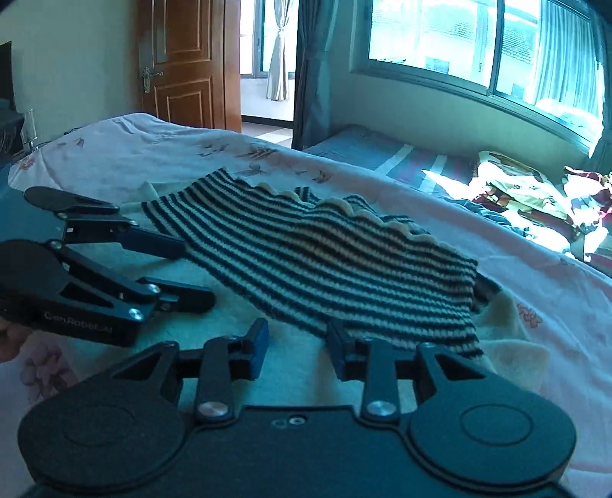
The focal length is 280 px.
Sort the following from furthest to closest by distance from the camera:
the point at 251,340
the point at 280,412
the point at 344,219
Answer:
the point at 344,219
the point at 251,340
the point at 280,412

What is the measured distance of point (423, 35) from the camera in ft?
4.209

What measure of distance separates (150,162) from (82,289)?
403mm

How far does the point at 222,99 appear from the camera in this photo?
2.155m

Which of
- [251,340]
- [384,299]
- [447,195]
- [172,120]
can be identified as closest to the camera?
[251,340]

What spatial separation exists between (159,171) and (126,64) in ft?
6.404

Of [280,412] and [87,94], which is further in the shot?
[87,94]

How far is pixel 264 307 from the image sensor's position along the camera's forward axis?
0.616ft

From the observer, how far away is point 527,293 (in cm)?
21.5

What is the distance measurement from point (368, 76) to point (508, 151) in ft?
3.198

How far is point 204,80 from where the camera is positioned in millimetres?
1918

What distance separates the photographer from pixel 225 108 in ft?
7.305

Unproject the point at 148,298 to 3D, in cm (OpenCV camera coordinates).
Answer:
(-7.4, 1.9, 12.6)

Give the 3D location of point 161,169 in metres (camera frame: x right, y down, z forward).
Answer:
(-0.215, -0.142, 0.397)

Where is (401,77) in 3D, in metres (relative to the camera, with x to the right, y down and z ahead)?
(0.639, -1.122, 1.412)

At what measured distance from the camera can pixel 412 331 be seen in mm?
173

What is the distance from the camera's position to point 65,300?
8.4 centimetres

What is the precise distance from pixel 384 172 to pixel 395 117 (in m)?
0.690

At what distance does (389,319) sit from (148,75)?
2248mm

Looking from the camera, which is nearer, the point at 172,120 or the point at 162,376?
the point at 162,376

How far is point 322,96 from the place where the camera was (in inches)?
64.56

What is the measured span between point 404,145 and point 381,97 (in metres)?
0.353

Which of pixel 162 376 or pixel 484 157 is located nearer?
pixel 162 376
